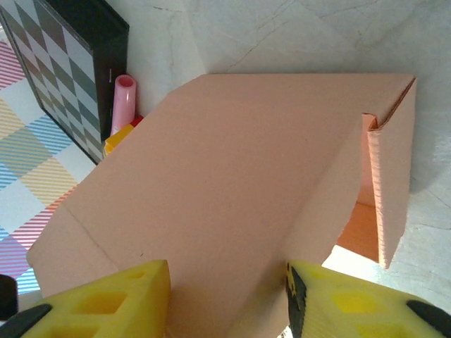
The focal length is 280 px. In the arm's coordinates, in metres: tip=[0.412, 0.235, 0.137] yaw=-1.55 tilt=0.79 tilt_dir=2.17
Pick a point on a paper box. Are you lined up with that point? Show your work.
Paper box: pixel (240, 179)
Going straight down, the gripper lands at: (230, 269)
Gap right in the picture ≈ -0.021 m (as if seen from straight overhead; perspective puts the point's pixel right of the landing spot)
Gap up in the picture ≈ 0.001 m
Picture right, in the arm's axes = (cos(yaw), sin(yaw)) = (cos(-1.55), sin(-1.55)) = (0.021, -1.000)
Picture up, in the arm's axes = (-sin(yaw), cos(yaw)) = (1.000, 0.021)
Move = gap right × picture right + gap up × picture up = -0.021 × (0.021, -1.000) + 0.001 × (1.000, 0.021) = (0.001, 0.021) m
Goal = tip + move = (0.412, 0.235) + (0.001, 0.021) = (0.413, 0.256) m
Distance to move = √(0.001² + 0.021²) = 0.021 m
Lined up (within 0.02 m)? 0.021 ≥ 0.02, so no
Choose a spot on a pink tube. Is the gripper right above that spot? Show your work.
Pink tube: pixel (124, 103)
Going straight down, the gripper lands at: (230, 269)
Gap right in the picture ≈ -0.240 m
Gap up in the picture ≈ -0.096 m (as if seen from straight overhead; perspective puts the point's pixel above the landing spot)
Picture right, in the arm's axes = (cos(yaw), sin(yaw)) = (cos(-1.55), sin(-1.55)) = (0.021, -1.000)
Picture up, in the arm's axes = (-sin(yaw), cos(yaw)) = (1.000, 0.021)
Move = gap right × picture right + gap up × picture up = -0.240 × (0.021, -1.000) + (-0.096) × (1.000, 0.021) = (-0.101, 0.238) m
Goal = tip + move = (0.412, 0.235) + (-0.101, 0.238) = (0.311, 0.473) m
Distance to move = √((-0.101)² + 0.238²) = 0.259 m
Lined up (within 0.02 m)? 0.259 ≥ 0.02, so no
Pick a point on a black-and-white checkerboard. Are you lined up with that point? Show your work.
Black-and-white checkerboard: pixel (57, 59)
Going straight down, the gripper lands at: (230, 269)
Gap right in the picture ≈ -0.313 m
Gap up in the picture ≈ -0.054 m (as if seen from straight overhead; perspective puts the point's pixel above the landing spot)
Picture right, in the arm's axes = (cos(yaw), sin(yaw)) = (cos(-1.55), sin(-1.55)) = (0.021, -1.000)
Picture up, in the arm's axes = (-sin(yaw), cos(yaw)) = (1.000, 0.021)
Move = gap right × picture right + gap up × picture up = -0.313 × (0.021, -1.000) + (-0.054) × (1.000, 0.021) = (-0.061, 0.312) m
Goal = tip + move = (0.412, 0.235) + (-0.061, 0.312) = (0.351, 0.547) m
Distance to move = √((-0.061)² + 0.312²) = 0.318 m
Lined up (within 0.02 m)? 0.318 ≥ 0.02, so no
